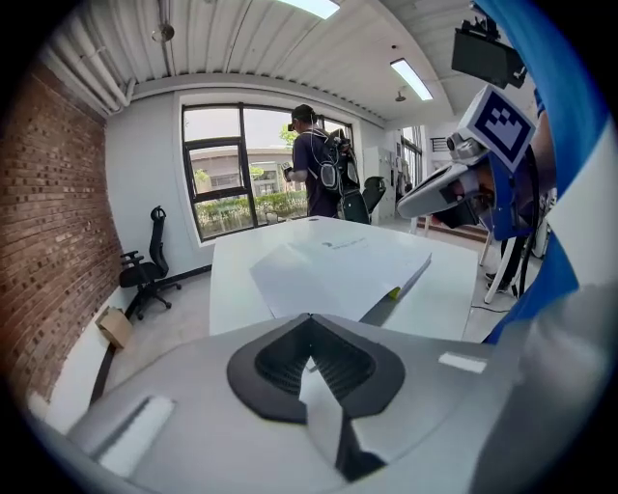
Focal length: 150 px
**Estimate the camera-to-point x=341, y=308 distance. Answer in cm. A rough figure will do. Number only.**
18

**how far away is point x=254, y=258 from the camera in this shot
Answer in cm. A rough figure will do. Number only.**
38

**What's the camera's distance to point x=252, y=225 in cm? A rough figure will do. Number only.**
244

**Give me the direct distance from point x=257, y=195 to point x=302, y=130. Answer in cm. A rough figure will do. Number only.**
165

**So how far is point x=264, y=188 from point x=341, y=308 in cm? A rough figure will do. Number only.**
259

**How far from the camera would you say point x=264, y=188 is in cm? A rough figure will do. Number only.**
240

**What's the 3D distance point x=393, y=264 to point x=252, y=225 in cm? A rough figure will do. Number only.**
249

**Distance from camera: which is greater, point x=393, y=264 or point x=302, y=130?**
point x=302, y=130

